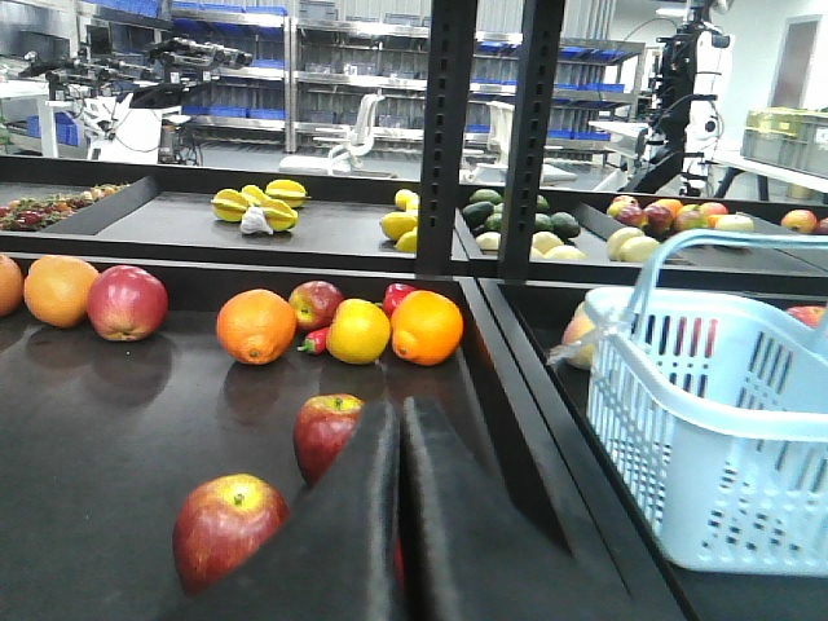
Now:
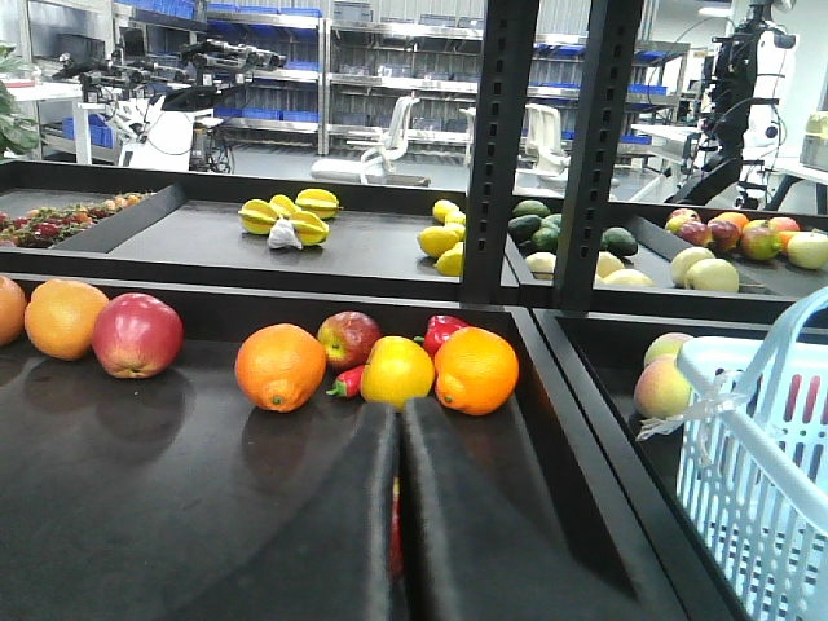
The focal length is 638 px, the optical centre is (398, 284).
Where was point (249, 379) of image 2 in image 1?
[229, 336]
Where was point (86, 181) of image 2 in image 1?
[62, 174]
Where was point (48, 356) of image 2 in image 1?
[45, 324]
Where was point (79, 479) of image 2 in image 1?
[85, 417]
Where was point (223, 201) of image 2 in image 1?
[195, 192]
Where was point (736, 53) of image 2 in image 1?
[678, 52]
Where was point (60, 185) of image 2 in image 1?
[37, 178]
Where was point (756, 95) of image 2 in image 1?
[696, 91]
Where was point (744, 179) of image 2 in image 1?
[686, 170]
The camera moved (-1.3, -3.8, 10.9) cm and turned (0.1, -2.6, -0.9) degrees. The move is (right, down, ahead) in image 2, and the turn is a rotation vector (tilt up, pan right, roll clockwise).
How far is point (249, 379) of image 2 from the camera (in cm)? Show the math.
Same point in image 1: (229, 336)
Lens distortion: small
With the camera's turn undone = (229, 336) rotated by (-0.1, 2.6, 0.9) degrees = (259, 334)
Shift in y = 334 - 379 = -45 px
Pixels from centre = 334 - 284 = 50 px
Depth = (focal length × move down - pixels from centre × move ahead) / shift = (638 × (-3.8) - 50 × 10.9) / (-45) = (-2424.4 - 545) / (-45) = -2969.4 / (-45) = 66.0 cm
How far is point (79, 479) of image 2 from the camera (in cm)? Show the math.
Same point in image 1: (85, 417)
Lens distortion: small
With the camera's turn undone = (85, 417) rotated by (-0.1, 2.6, 0.9) degrees = (118, 411)
Shift in y = 411 - 479 = -68 px
Pixels from centre = 411 - 284 = 127 px
Depth = (focal length × move down - pixels from centre × move ahead) / shift = (638 × (-3.8) - 127 × 10.9) / (-68) = (-2424.4 - 1384.3) / (-68) = -3808.7 / (-68) = 56.0 cm
